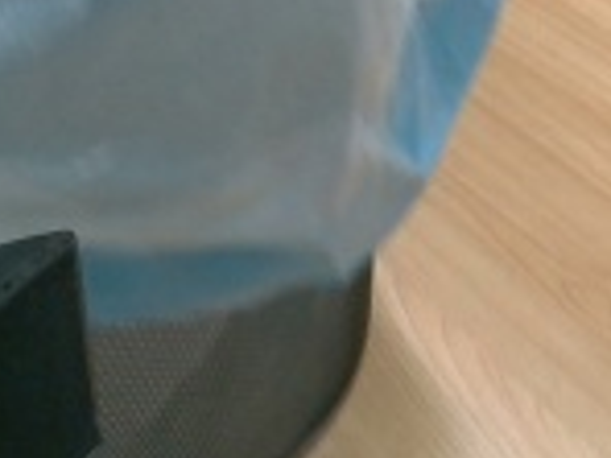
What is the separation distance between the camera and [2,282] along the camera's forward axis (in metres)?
0.082

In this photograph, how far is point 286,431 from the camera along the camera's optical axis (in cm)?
33.9

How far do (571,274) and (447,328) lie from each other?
6.2cm

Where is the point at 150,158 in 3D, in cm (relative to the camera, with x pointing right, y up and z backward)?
(-2.1, 1.0, -13.1)

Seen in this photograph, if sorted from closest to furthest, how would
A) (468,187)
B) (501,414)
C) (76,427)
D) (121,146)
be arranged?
(76,427) → (121,146) → (501,414) → (468,187)

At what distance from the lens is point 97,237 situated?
13.8 cm

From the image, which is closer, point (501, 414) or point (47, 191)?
point (47, 191)

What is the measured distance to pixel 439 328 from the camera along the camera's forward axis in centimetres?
38.2

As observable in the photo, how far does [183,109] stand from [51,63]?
0.74 inches

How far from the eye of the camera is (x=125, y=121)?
0.414 ft

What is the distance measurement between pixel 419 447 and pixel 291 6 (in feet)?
0.857

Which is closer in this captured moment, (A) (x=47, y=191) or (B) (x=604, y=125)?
(A) (x=47, y=191)

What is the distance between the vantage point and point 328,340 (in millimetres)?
336

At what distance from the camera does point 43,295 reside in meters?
0.085

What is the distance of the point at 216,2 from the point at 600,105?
0.365 metres

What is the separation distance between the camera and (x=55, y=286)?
0.087 meters

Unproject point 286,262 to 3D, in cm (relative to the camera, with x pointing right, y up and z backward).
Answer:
(-0.3, -0.6, -16.1)

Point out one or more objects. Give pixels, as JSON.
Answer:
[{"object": "mesh wall", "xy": [233, 394]}]
